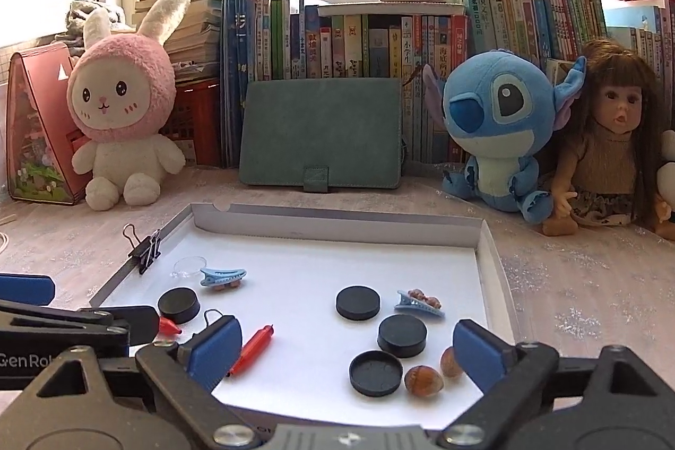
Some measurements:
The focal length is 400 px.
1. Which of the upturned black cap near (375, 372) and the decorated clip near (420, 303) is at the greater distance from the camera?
the decorated clip
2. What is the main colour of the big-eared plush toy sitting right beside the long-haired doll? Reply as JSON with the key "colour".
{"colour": "blue"}
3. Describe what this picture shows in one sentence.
A gripper reaches towards a shallow tray holding round caps, hair clips and other small items, with soft toys, a doll and rows of books behind it.
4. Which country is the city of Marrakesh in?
Marrakesh is in Morocco.
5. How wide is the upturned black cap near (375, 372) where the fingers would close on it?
3.4 cm
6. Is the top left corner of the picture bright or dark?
It is very bright, with washed-out light coming in there.
